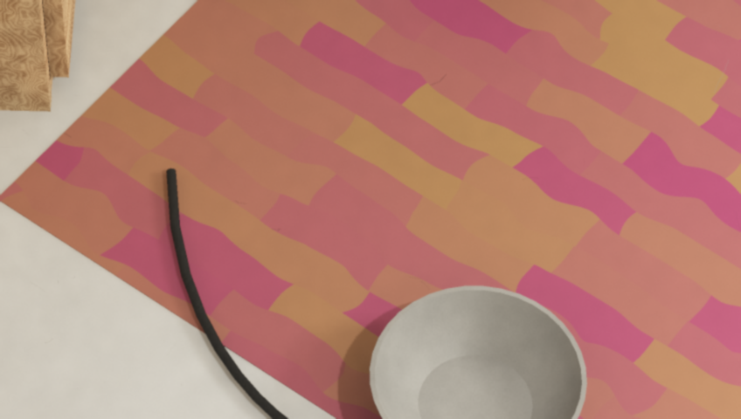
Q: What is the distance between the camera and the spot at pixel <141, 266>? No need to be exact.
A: 6 feet
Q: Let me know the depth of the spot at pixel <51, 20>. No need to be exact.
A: 6 feet
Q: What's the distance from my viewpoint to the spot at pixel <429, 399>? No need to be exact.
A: 6 feet
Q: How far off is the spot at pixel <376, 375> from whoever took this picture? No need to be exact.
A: 6 feet
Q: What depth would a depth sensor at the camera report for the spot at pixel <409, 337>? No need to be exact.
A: 6 feet
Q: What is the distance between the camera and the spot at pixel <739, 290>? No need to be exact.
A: 6 feet
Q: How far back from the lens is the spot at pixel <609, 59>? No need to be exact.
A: 6 feet
